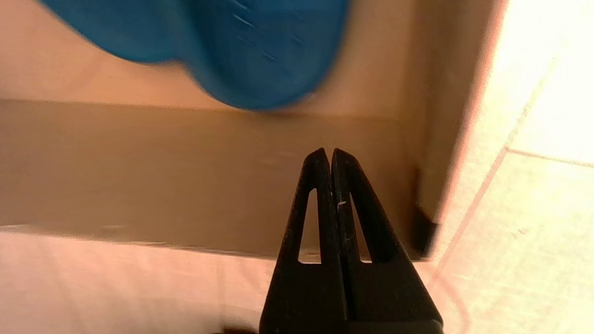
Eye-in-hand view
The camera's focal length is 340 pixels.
Q1. For my depth test, please say which of the spot at (131, 38) and the spot at (21, 29) is the farther object.
A1. The spot at (21, 29).

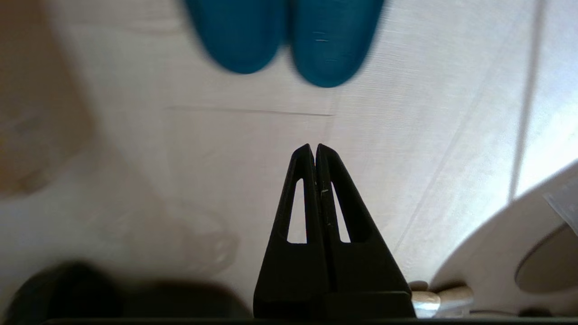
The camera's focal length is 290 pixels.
Q2. For my depth test, please say which of the spot at (254, 48) and the spot at (86, 266) is the farther object.
A2. The spot at (86, 266).

